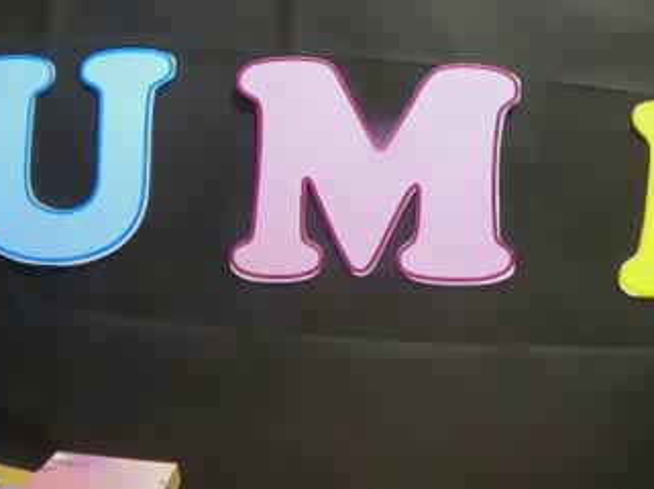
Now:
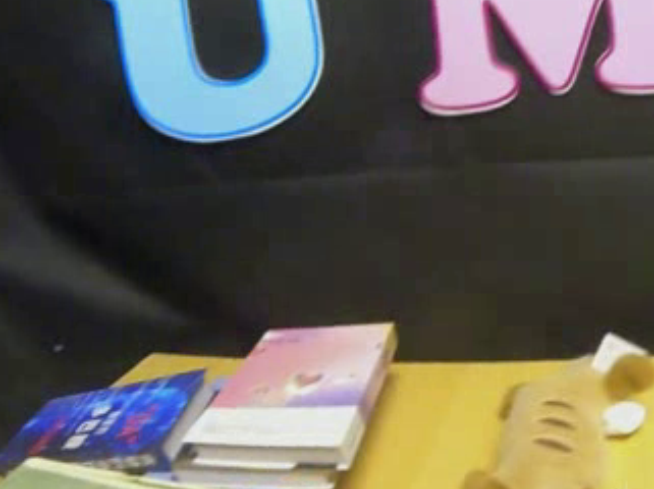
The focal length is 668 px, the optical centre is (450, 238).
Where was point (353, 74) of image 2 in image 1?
[172, 226]
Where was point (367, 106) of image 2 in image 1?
[180, 259]
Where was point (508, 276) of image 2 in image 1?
[284, 434]
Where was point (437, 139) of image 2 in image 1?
[241, 300]
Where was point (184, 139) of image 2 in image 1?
[3, 254]
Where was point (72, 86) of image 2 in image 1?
out of view
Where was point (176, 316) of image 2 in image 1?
out of view
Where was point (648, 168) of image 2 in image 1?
[430, 347]
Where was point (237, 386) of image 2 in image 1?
out of view
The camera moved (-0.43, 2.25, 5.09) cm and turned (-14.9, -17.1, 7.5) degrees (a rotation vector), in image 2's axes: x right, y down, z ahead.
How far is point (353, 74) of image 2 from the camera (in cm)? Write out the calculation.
Same point in image 1: (172, 226)
Lens distortion: too large to triangulate
Depth ≈ 77.0 cm
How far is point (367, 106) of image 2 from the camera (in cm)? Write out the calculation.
Same point in image 1: (180, 259)
Lens distortion: too large to triangulate
Depth ≈ 78.1 cm
